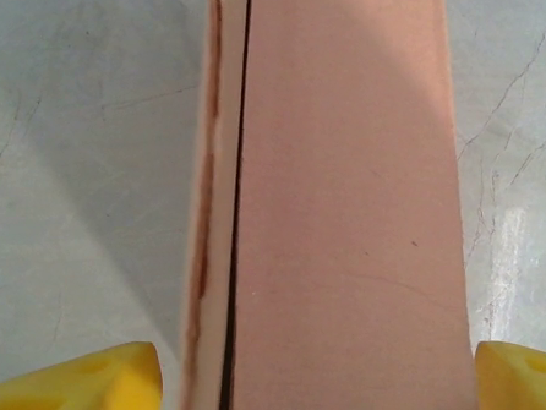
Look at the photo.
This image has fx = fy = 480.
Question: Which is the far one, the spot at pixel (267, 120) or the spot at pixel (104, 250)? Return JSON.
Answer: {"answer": "spot at pixel (104, 250)"}

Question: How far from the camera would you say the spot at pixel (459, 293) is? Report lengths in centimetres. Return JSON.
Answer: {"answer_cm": 7.5}

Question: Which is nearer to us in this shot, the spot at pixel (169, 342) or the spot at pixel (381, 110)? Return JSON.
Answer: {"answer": "spot at pixel (381, 110)"}

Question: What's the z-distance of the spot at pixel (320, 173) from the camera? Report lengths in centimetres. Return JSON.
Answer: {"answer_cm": 7.6}

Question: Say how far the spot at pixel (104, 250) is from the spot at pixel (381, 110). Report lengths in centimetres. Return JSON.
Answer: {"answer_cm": 12.7}

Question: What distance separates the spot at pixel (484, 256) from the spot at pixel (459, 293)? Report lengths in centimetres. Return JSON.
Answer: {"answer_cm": 11.9}

